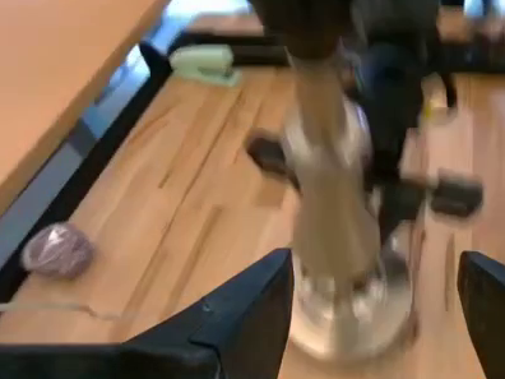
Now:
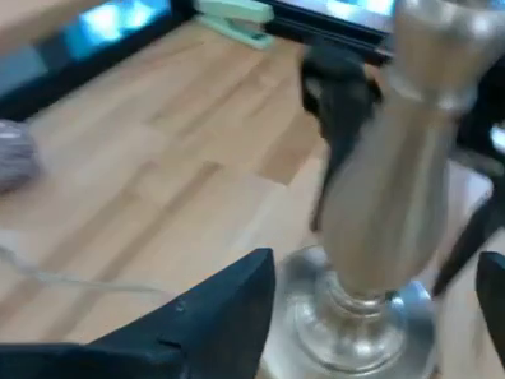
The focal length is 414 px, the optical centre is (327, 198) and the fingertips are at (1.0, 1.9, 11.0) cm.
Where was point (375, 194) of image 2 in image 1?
[321, 228]
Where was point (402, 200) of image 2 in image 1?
[341, 227]
